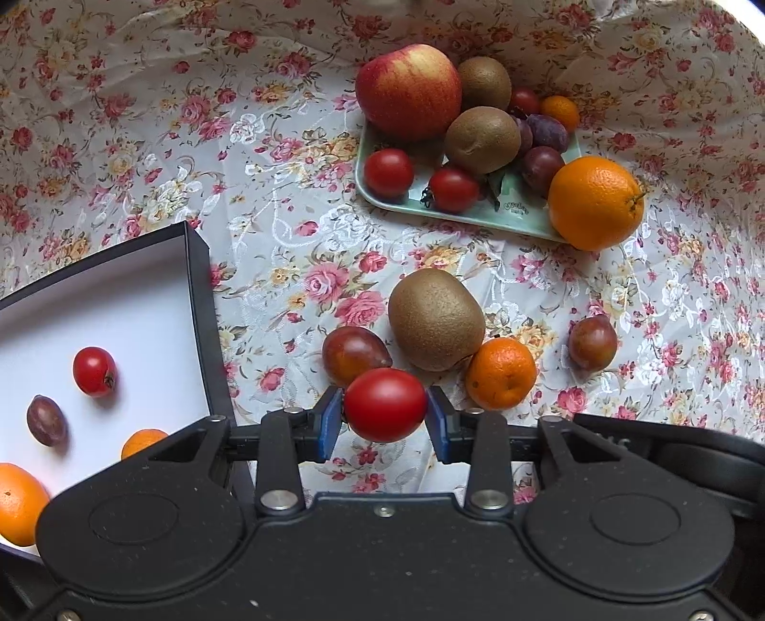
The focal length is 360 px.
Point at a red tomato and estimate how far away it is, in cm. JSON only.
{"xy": [386, 404], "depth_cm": 12.7}
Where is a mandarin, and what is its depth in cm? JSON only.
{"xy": [499, 373], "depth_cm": 18.1}
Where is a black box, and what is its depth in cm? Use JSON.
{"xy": [197, 305], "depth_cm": 17.1}
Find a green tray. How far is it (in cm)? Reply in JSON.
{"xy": [477, 215], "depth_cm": 23.7}
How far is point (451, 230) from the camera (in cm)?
23.5
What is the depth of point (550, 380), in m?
0.21
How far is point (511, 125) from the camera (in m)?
0.19
